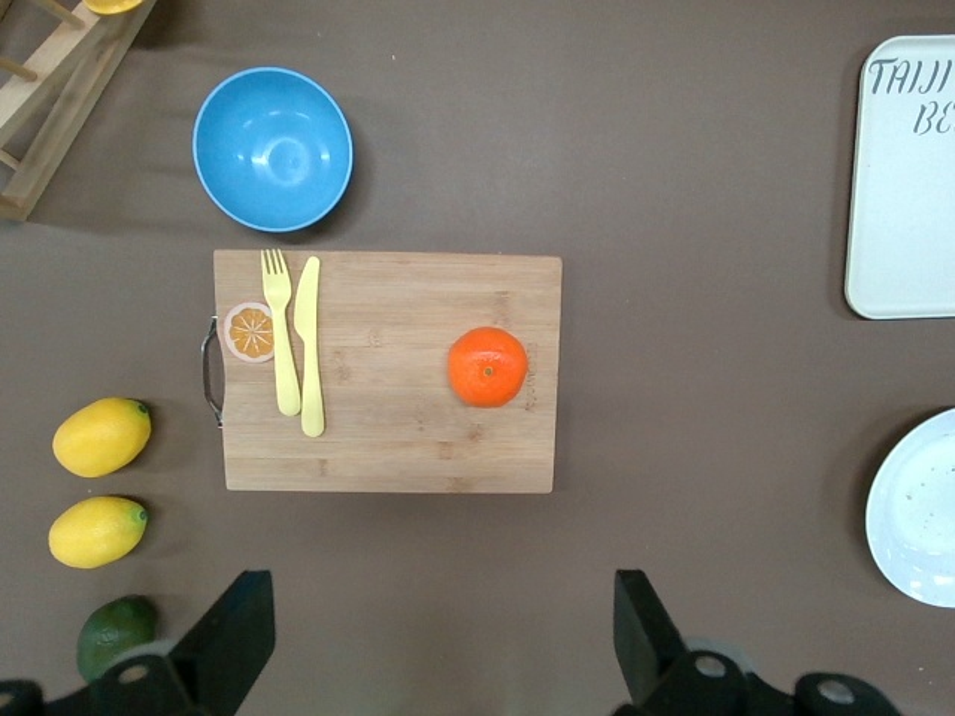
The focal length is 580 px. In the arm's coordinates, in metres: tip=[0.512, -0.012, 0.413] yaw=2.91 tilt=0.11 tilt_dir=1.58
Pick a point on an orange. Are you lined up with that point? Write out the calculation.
Orange: pixel (485, 358)
Going straight down, the gripper lands at: (460, 358)
Gap right in the picture ≈ 0.023 m
Gap up in the picture ≈ 0.000 m
Picture right, in the arm's axes = (cos(yaw), sin(yaw)) = (cos(2.91), sin(2.91)) = (-0.973, 0.230)
Picture up, in the arm's axes = (-sin(yaw), cos(yaw)) = (-0.230, -0.973)
Move = gap right × picture right + gap up × picture up = 0.023 × (-0.973, 0.230) + 0.000 × (-0.230, -0.973) = (-0.022, 0.005) m
Target = tip + move = (0.512, -0.012) + (-0.022, 0.005) = (0.490, -0.007) m
Distance to move = √((-0.022)² + 0.005²) = 0.023 m
Lined up (within 0.02 m)? 0.023 ≥ 0.02, so no
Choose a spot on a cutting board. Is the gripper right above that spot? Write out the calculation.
Cutting board: pixel (393, 309)
Going straight down, the gripper lands at: (460, 358)
Gap right in the picture ≈ -0.063 m
Gap up in the picture ≈ 0.040 m
Picture right, in the arm's axes = (cos(yaw), sin(yaw)) = (cos(2.91), sin(2.91)) = (-0.973, 0.230)
Picture up, in the arm's axes = (-sin(yaw), cos(yaw)) = (-0.230, -0.973)
Move = gap right × picture right + gap up × picture up = -0.063 × (-0.973, 0.230) + 0.040 × (-0.230, -0.973) = (0.052, -0.053) m
Target = tip + move = (0.512, -0.012) + (0.052, -0.053) = (0.564, -0.065) m
Distance to move = √(0.052² + (-0.053)²) = 0.074 m
Lined up (within 0.02 m)? 0.074 ≥ 0.02, so no
